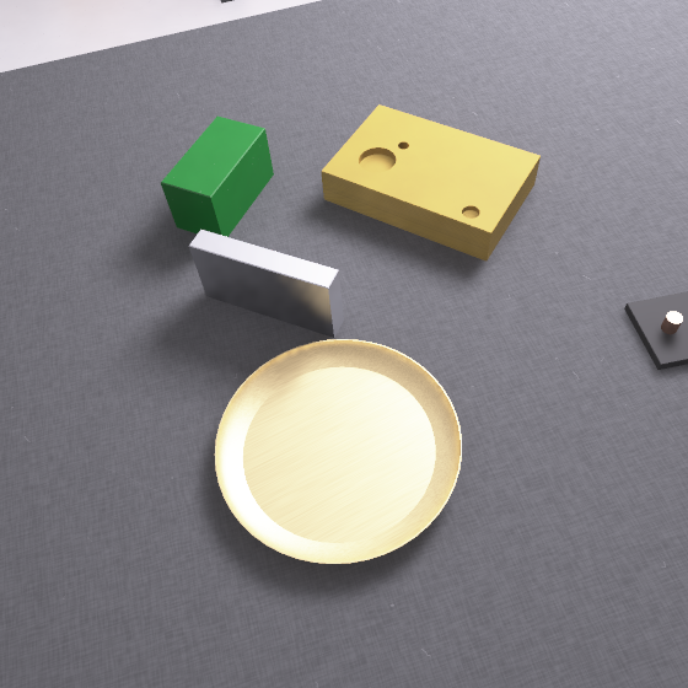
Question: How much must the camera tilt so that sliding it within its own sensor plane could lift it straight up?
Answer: Roughly 55°.

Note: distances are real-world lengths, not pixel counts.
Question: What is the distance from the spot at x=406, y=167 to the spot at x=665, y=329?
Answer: Roughly 280 mm.

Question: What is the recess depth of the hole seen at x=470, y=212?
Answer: Roughly 5 mm.

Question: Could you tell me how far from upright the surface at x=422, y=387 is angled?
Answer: Roughly 60°.

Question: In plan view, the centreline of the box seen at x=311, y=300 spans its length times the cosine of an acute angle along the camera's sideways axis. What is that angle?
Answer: Roughly 24°.

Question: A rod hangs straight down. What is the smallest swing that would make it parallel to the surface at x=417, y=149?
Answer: Roughly 90°.

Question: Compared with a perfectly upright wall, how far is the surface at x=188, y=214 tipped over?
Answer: Roughly 0°.

